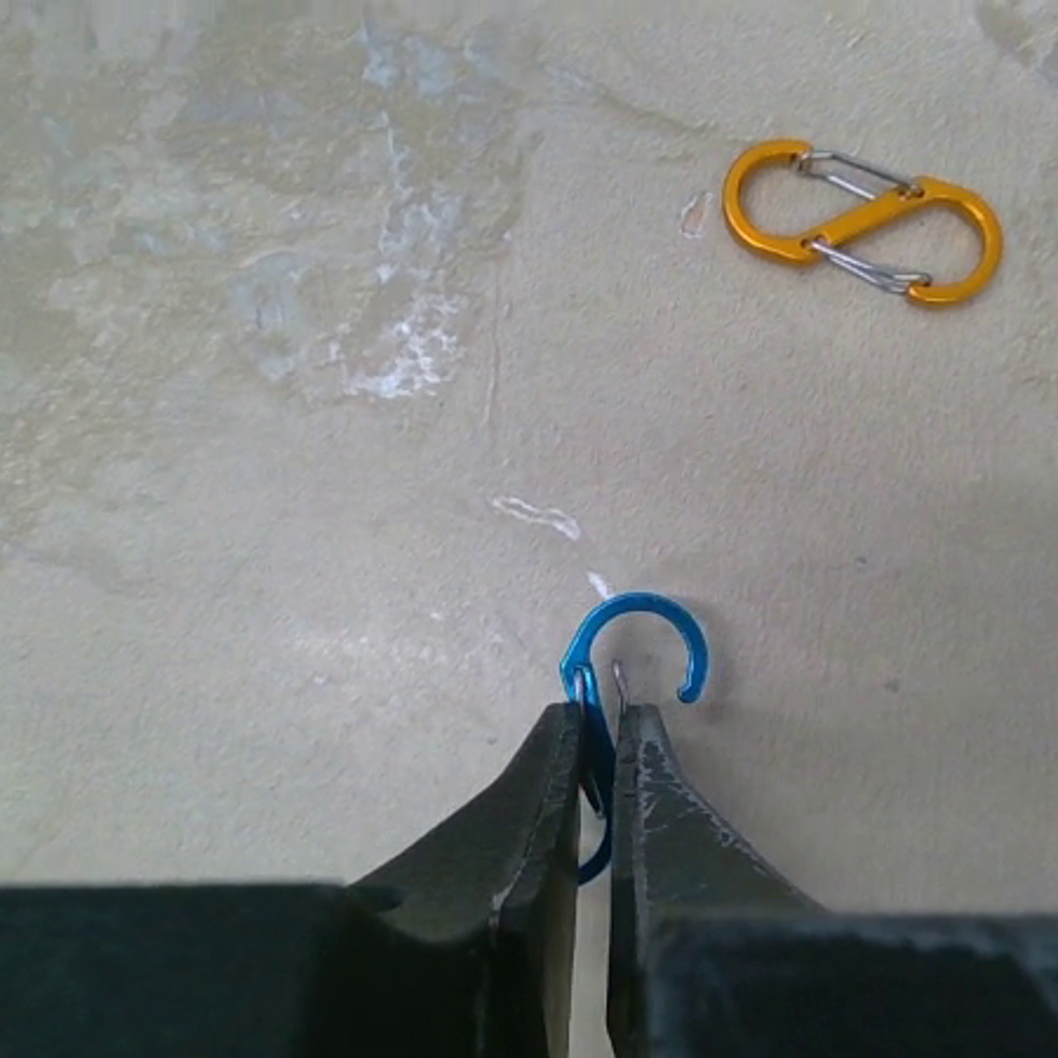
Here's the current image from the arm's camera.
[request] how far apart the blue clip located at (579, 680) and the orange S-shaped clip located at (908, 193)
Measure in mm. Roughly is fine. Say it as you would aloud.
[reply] one hundred six millimetres
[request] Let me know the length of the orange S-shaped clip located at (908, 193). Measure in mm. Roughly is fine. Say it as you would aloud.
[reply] fifty-one millimetres
